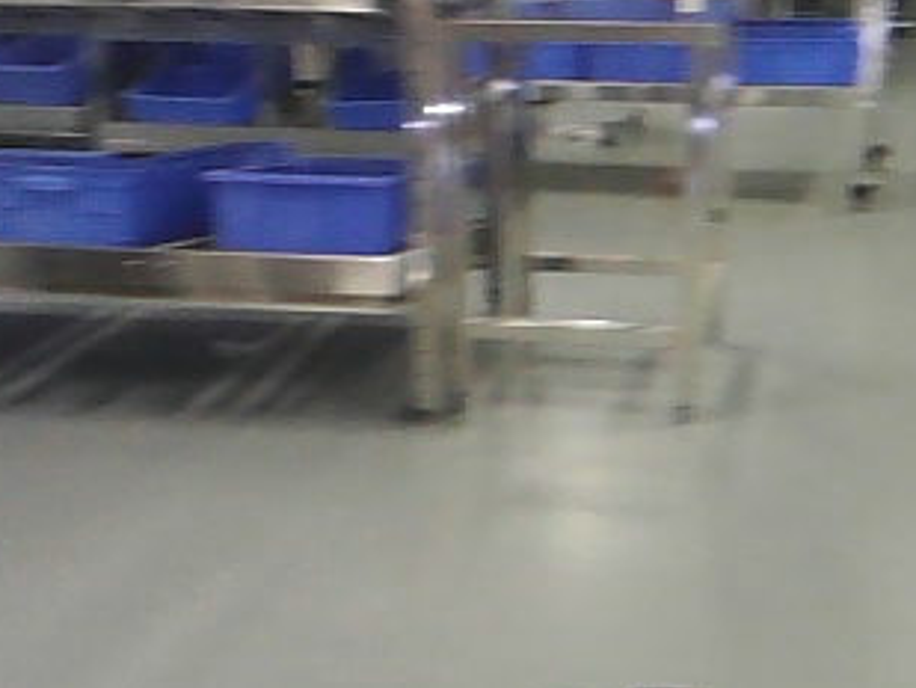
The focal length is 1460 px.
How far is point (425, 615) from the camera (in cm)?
215.1
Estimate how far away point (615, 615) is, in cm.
214.7
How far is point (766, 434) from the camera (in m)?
2.86
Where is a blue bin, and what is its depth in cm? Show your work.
Position in the image: (330, 203)
Edge pixels: (211, 206), (407, 206)
Apparent size = 407 - 211 = 196 px
True size ≈ 37.3 cm
Distance = focal length * true size / apparent size = 1460 * 37.3 / 196 = 277.8 cm
